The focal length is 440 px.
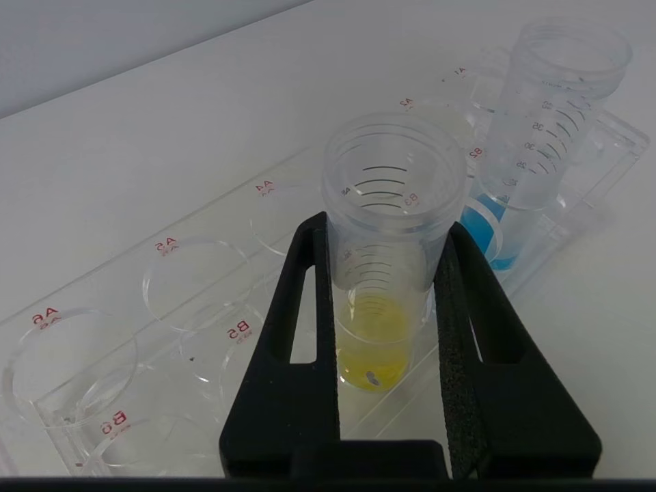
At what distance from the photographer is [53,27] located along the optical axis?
238 millimetres

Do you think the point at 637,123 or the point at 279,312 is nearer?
the point at 279,312

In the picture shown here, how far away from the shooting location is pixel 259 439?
0.067 metres

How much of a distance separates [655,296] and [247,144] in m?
0.237

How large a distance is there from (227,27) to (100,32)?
86mm

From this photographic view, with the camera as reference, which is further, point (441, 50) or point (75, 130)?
point (441, 50)

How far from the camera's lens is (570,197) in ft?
0.845

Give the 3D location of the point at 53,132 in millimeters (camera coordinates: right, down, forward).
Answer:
(-153, -63, 248)

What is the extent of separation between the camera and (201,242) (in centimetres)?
21.7

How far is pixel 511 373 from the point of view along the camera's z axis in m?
0.075

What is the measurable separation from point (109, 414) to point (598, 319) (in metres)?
0.226

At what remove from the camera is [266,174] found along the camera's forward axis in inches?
9.60

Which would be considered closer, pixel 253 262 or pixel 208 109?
pixel 253 262

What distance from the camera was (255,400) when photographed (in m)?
0.074

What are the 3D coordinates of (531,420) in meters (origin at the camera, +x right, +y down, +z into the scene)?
(0.032, 0.027, 0.067)

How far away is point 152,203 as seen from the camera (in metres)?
0.228

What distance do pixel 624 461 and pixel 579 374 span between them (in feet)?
0.123
